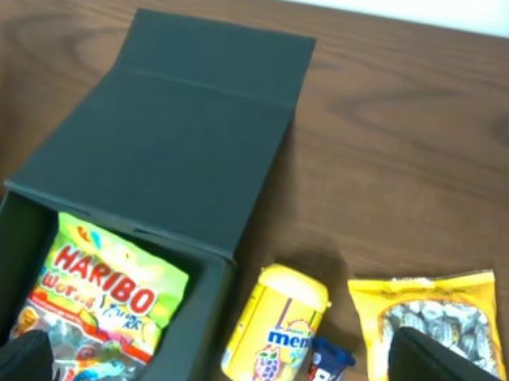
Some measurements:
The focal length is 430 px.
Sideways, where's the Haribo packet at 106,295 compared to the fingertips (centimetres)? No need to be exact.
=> left by 10
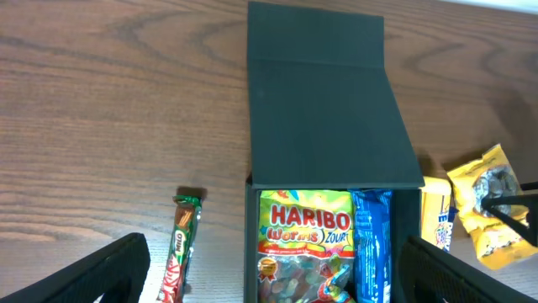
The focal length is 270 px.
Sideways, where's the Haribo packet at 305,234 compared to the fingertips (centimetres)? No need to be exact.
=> right by 4
